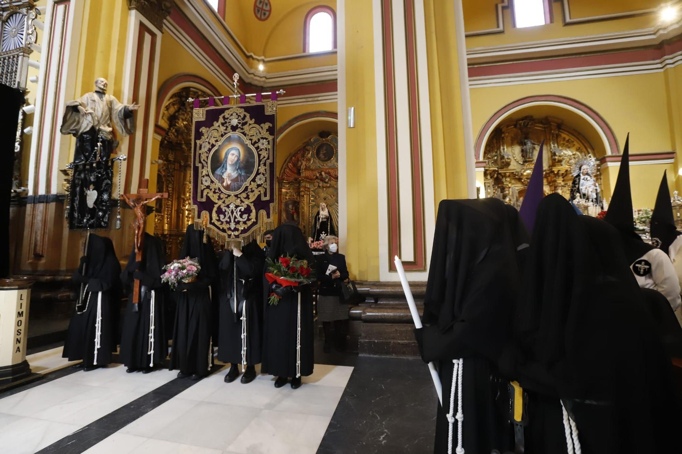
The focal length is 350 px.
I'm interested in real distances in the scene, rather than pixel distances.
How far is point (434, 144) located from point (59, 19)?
730cm

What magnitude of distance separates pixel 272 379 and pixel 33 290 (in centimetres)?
487

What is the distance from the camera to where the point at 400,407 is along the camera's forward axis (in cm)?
267

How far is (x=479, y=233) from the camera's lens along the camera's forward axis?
1.39 meters

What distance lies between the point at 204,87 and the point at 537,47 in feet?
31.8

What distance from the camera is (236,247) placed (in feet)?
12.5

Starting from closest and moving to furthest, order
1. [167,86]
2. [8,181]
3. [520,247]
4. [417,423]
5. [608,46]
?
[520,247] → [417,423] → [8,181] → [167,86] → [608,46]

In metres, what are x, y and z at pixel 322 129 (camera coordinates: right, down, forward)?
(-0.66, -3.46, 12.62)

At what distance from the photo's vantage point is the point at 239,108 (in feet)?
14.1

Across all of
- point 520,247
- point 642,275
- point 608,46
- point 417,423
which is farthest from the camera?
point 608,46

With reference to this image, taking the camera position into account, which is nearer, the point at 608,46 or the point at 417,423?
the point at 417,423

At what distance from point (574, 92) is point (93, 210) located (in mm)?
12564

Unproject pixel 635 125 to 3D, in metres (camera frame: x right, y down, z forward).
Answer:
(8.43, -2.91, 10.16)

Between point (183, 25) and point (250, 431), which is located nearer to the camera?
point (250, 431)

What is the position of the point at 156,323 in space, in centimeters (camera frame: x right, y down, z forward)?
(-201, 105, 386)

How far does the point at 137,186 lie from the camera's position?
22.7 ft

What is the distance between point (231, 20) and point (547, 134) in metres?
10.9

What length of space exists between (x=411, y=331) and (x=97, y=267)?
3.61m

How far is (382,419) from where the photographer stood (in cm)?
249

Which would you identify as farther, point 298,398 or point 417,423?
point 298,398

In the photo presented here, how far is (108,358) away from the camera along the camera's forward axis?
151 inches

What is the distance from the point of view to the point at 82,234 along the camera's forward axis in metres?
6.17

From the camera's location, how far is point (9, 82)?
691cm
